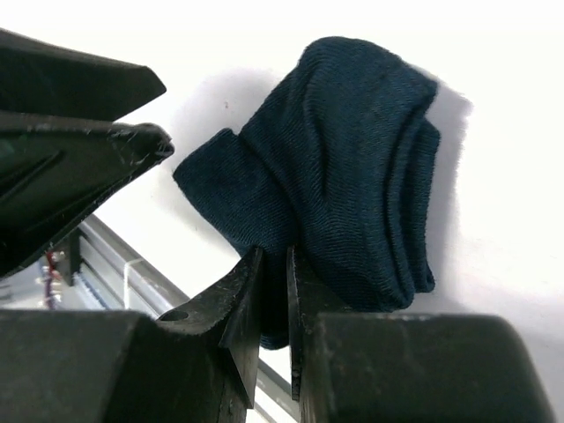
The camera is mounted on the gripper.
Q: Is the fingertip distance to the socks at (344,159) shorter than 4 cm? (yes/no)
A: No.
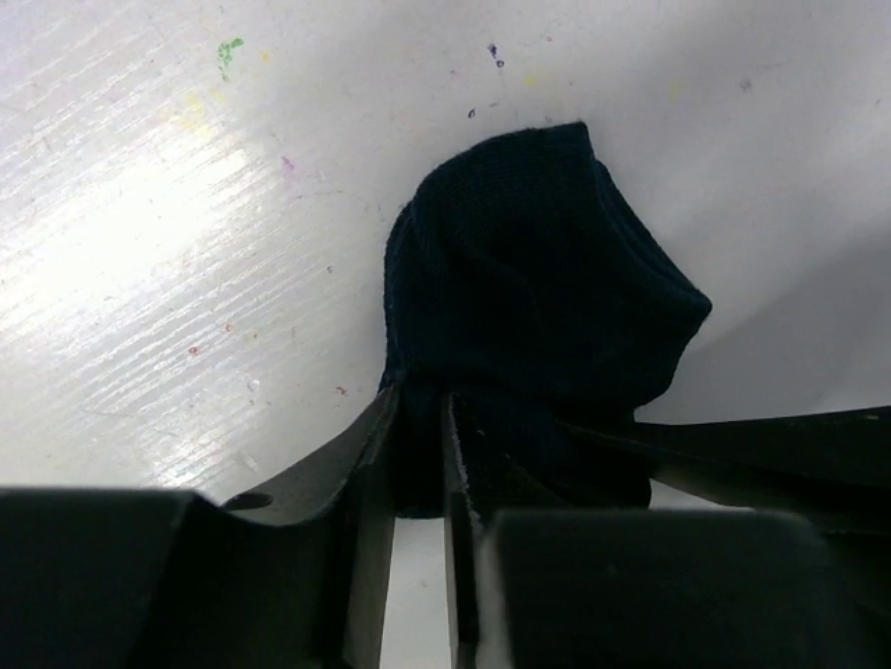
Q: Is the fingertip distance to the socks at (536,280) shorter than 6 cm? (yes/no)
A: Yes.
